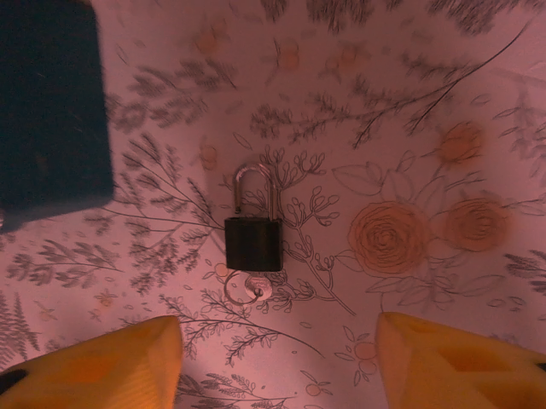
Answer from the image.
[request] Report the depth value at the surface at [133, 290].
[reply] approx. 22.3 centimeters
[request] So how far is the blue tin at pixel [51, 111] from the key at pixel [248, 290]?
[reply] approx. 14.3 centimeters
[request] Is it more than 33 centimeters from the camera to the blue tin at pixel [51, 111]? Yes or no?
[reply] no
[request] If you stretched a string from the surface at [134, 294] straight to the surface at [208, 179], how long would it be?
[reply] approx. 9.9 centimeters
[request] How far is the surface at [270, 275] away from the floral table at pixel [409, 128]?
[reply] approx. 10.8 centimeters
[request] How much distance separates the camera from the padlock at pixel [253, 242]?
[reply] approx. 17.7 centimeters
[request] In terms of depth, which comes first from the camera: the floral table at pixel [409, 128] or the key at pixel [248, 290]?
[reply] the floral table
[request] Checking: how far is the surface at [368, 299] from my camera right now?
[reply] approx. 17.8 centimeters
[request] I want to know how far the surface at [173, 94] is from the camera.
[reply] approx. 19.1 centimeters
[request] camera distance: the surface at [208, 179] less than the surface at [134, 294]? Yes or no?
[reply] yes
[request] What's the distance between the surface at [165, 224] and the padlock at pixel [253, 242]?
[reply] approx. 6.5 centimeters
